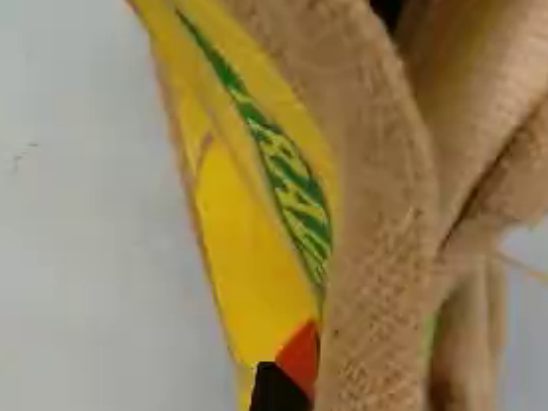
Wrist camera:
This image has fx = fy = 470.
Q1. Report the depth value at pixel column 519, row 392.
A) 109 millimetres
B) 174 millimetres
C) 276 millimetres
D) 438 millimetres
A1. D

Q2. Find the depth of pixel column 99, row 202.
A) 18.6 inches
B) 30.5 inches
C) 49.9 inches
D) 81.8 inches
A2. A

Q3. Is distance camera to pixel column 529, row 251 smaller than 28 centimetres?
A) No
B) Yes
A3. A

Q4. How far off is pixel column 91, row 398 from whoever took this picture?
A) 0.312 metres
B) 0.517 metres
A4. B

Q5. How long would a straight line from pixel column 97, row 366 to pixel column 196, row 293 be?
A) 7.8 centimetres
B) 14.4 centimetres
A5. B

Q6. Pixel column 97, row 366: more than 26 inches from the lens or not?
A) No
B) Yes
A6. A

